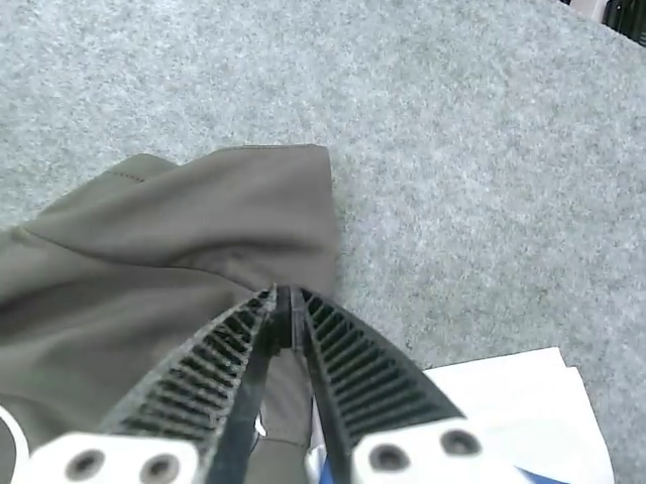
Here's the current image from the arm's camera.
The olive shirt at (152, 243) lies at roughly 7.3 in from the camera.
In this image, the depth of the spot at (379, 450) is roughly 3.0 in.
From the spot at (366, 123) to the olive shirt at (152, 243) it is 4.8 in.
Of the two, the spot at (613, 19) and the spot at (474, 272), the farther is the spot at (613, 19).
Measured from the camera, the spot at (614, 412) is 9.1 in away.
